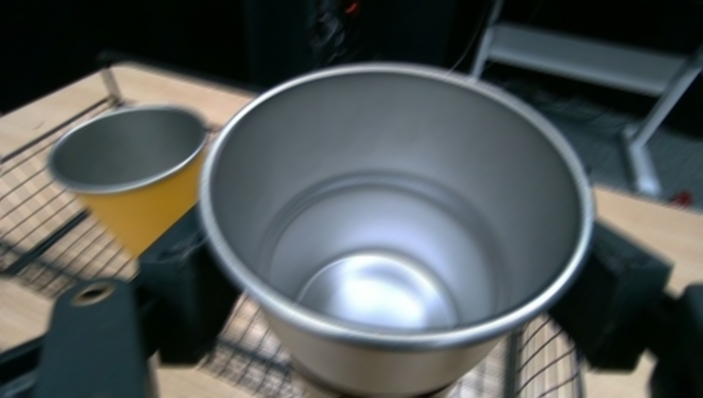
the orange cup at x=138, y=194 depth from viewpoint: 18.6 centimeters.
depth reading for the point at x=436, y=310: 11.8 centimeters.
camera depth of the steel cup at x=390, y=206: 12.2 centimeters.
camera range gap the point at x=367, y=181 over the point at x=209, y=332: 4.1 centimeters.
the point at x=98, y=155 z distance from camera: 23.0 centimeters.
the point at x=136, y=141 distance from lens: 24.7 centimeters.
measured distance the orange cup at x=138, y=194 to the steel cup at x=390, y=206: 13.9 centimeters.
